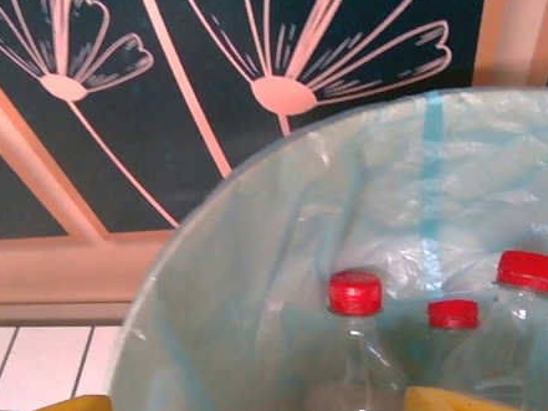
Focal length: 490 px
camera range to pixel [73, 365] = 50.4cm
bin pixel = [208, 343]
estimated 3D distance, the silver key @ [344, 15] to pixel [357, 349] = Not in this picture
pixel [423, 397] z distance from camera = 8.2cm
